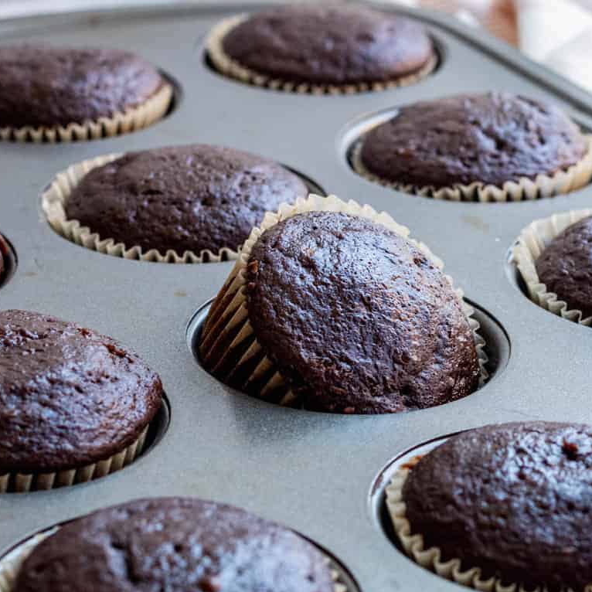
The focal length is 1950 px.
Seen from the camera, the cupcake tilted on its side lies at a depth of 46.0 centimeters.
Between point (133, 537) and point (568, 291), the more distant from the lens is point (568, 291).
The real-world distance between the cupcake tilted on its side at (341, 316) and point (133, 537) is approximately 9.6 centimeters.
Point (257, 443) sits 43.7 centimeters from the camera.
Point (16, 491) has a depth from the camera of 42.8 centimeters.
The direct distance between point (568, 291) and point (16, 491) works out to 15.8 centimeters.
